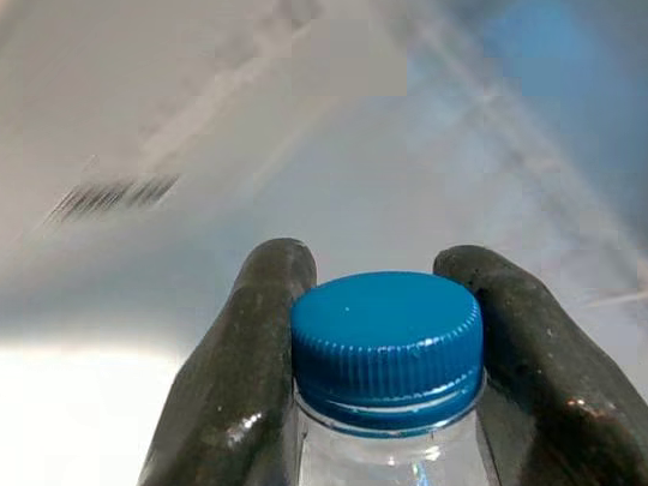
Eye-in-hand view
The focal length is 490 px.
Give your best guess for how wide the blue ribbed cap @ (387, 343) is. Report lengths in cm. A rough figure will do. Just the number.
3
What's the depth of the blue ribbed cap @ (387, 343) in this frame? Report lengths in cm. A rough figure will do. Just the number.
6
